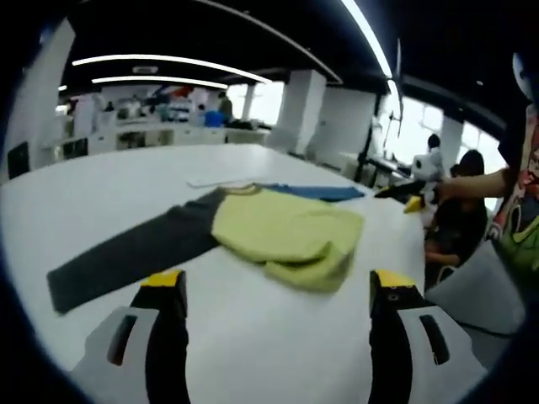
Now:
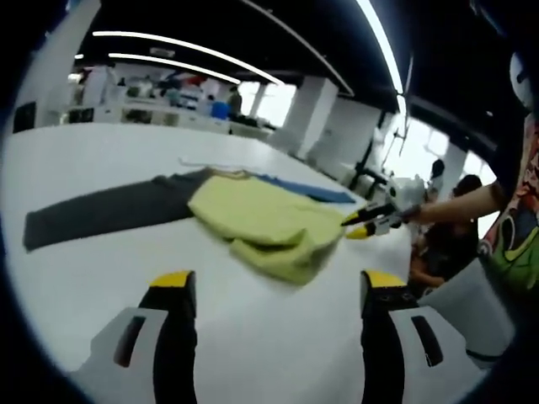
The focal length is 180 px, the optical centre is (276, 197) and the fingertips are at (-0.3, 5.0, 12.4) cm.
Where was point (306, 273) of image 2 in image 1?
[337, 281]
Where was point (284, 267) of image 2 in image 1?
[318, 280]
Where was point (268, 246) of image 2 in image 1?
[298, 263]
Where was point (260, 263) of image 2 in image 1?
[295, 280]
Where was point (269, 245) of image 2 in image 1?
[299, 261]
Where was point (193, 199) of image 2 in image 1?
[214, 227]
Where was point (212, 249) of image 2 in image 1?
[247, 275]
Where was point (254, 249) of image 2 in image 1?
[286, 267]
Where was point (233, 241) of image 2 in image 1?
[266, 264]
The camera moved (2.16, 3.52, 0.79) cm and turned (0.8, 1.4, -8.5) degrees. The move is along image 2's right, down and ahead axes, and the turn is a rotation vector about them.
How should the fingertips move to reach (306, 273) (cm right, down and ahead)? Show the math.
Match in image 1: (337, 281)
Lens distortion: too large to triangulate
Depth by eye ~ 21.7 cm
Right of the camera ~ 4.0 cm
Down from the camera ~ 9.9 cm
Offset = (right, down, depth) - fingertips = (4.0, 9.9, 21.7) - (-0.3, 5.0, 12.4) = (4.3, 4.9, 9.3) cm
Between the fingers? no
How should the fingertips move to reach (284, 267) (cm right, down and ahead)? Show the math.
Match in image 1: (318, 280)
Lens distortion: too large to triangulate
Depth by eye ~ 20.6 cm
Right of the camera ~ 0.9 cm
Down from the camera ~ 8.5 cm
Offset = (right, down, depth) - fingertips = (0.9, 8.5, 20.6) - (-0.3, 5.0, 12.4) = (1.2, 3.5, 8.2) cm
Between the fingers? no
